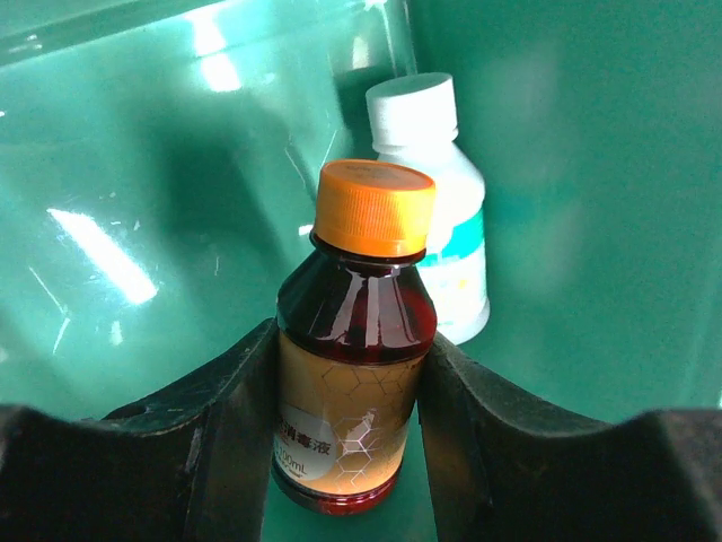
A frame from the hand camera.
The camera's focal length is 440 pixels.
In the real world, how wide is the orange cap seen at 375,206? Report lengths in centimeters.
2.7 centimeters
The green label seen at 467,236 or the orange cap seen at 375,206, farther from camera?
the green label
